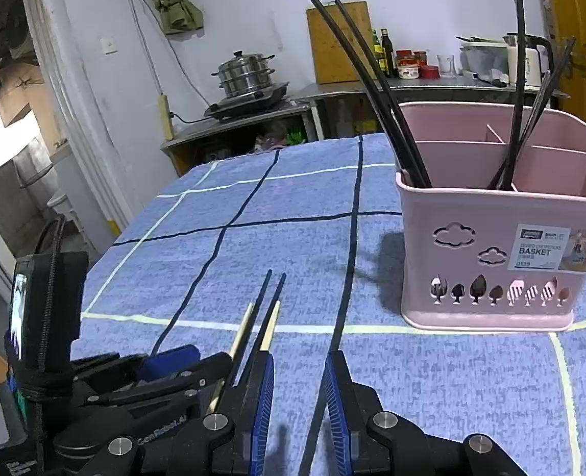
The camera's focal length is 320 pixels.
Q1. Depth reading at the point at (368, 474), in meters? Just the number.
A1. 0.06

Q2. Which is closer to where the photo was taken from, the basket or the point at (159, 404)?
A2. point at (159, 404)

